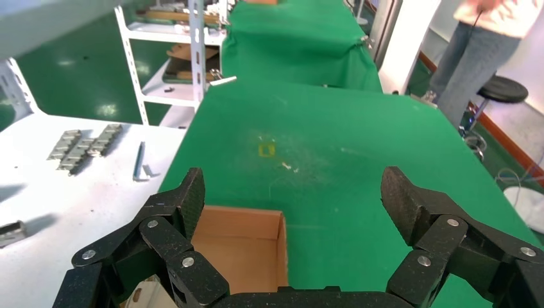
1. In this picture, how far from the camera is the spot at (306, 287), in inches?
14 inches
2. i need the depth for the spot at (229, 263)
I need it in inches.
14 inches
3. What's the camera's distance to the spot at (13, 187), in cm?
56 centimetres
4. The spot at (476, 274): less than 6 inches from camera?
yes
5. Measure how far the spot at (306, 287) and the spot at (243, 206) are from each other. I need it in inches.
6 inches
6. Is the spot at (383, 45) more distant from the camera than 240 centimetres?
no
